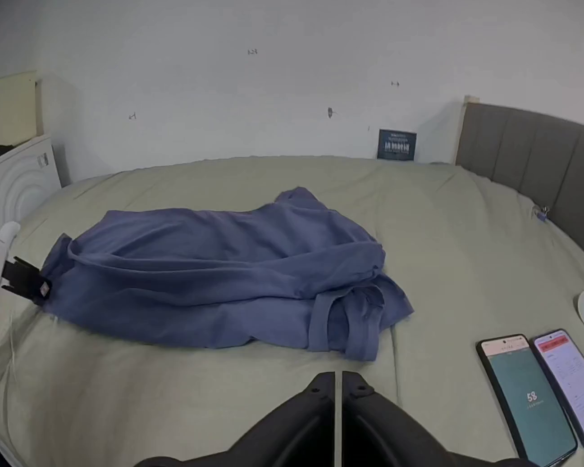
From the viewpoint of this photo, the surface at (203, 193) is 655 mm away.
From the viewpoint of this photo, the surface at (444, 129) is 978 mm away.
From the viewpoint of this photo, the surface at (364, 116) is 1018 mm away.
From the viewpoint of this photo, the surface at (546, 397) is 125 mm away.
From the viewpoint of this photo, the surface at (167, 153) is 1156 mm away.
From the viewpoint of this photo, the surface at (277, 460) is 48 mm away.
